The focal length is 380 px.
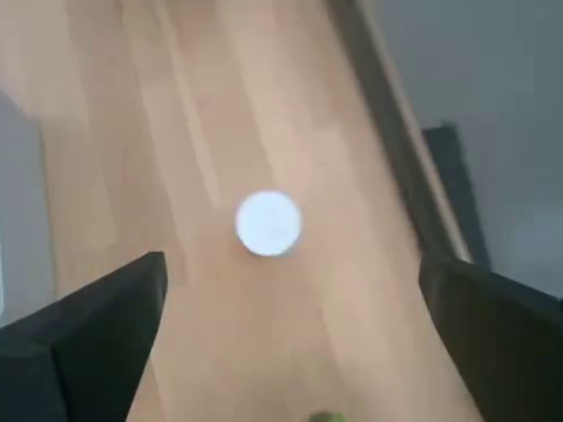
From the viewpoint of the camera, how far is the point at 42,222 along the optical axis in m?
0.284

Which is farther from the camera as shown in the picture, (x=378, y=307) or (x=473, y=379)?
(x=378, y=307)

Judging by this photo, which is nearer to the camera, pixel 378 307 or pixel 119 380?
pixel 119 380

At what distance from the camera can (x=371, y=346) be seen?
30.3 centimetres

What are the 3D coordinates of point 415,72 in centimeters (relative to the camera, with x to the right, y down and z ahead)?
(11.3, -11.7, 33.0)

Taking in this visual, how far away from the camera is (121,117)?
0.317m

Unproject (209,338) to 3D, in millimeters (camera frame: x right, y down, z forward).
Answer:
(-57, 99, 294)

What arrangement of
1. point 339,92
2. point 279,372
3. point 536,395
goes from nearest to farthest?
point 536,395 < point 279,372 < point 339,92

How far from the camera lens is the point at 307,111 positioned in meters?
0.332

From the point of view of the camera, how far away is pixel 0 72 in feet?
1.030

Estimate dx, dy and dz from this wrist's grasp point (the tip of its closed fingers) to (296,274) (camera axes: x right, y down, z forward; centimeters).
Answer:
(0.9, 3.3, 19.8)

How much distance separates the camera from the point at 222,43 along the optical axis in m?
0.335

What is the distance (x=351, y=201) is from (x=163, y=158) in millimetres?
161

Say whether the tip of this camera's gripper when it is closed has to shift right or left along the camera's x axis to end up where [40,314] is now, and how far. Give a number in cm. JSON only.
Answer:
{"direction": "left", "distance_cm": 4.4}

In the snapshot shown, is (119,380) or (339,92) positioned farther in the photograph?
(339,92)

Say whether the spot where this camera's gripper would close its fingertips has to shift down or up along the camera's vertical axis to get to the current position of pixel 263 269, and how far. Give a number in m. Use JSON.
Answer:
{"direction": "down", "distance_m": 0.028}

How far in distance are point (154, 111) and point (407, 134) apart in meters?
0.215

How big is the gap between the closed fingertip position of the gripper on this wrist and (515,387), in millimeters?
57

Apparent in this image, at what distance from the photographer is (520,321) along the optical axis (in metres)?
0.073

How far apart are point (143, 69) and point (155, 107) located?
0.037m

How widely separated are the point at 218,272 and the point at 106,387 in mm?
230

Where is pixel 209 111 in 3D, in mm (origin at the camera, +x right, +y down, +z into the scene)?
(-62, -85, 324)

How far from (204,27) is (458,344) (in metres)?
0.332

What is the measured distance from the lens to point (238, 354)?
0.294 metres

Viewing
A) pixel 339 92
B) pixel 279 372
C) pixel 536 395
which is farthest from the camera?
pixel 339 92

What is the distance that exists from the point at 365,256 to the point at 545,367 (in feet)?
0.815

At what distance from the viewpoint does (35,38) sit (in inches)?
12.64
